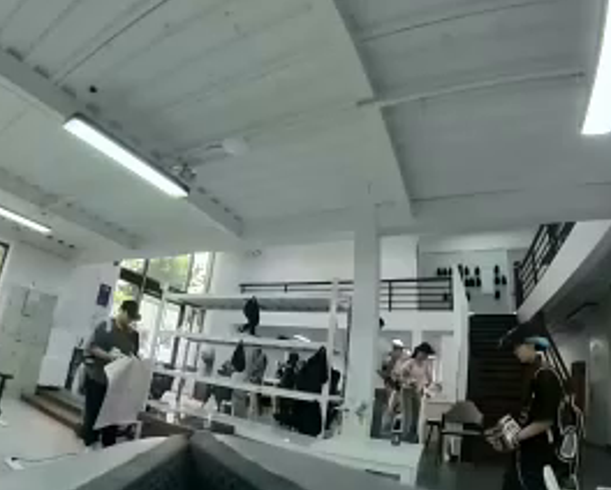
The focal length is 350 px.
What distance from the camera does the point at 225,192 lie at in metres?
3.66

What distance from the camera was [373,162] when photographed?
305.6 centimetres

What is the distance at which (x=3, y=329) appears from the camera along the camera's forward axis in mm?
3980

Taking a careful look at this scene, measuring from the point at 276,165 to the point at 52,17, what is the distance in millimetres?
2117

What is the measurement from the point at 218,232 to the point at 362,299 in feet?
6.97

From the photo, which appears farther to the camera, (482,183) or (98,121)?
(482,183)

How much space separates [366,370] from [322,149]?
1.95 m

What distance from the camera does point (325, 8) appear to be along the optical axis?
1546mm

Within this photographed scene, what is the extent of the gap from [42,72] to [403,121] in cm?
266.7

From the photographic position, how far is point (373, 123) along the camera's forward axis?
2318mm

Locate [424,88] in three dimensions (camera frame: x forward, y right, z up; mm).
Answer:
(2245, 799, 989)

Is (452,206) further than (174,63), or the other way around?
(452,206)

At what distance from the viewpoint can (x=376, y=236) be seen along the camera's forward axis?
141.68 inches

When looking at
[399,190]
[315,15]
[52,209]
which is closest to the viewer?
[315,15]

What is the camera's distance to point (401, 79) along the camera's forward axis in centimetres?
220.2

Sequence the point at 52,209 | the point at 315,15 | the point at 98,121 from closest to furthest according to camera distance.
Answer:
1. the point at 315,15
2. the point at 98,121
3. the point at 52,209

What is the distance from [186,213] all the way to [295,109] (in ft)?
7.46

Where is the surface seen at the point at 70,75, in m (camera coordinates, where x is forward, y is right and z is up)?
(2.004, -1.604, 1.288)

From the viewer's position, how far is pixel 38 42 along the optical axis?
1.69m

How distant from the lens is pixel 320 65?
2.11m

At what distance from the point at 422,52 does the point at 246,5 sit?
1034mm

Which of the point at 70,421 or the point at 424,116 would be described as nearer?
the point at 424,116

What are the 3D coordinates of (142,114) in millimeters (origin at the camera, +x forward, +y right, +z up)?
(2473, -1234, 1069)
